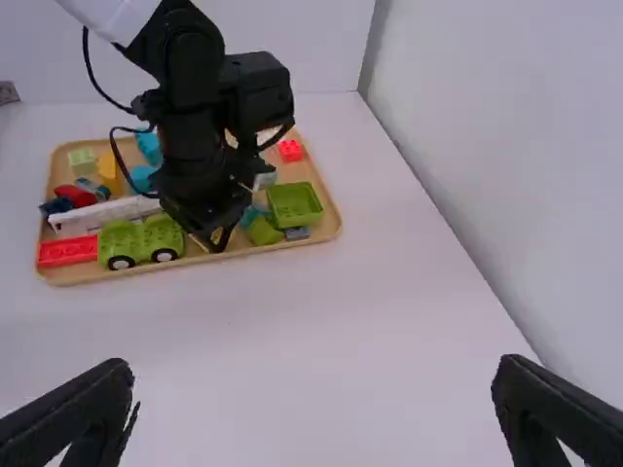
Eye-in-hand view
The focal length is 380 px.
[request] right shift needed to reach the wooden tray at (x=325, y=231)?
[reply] Yes.
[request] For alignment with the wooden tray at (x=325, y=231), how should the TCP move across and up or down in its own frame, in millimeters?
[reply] It's 15 mm right and 151 mm down in the gripper's frame.
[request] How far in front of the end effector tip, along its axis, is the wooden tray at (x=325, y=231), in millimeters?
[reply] 414 mm more.
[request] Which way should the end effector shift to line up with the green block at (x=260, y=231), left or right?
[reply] Left for the green block at (x=260, y=231).
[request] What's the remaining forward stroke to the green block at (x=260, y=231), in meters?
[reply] That'd be 0.372 m.
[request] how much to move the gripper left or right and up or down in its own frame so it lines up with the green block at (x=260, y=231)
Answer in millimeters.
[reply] Aligning the claw with the green block at (x=260, y=231) in the tool frame takes 69 mm left and 132 mm down.
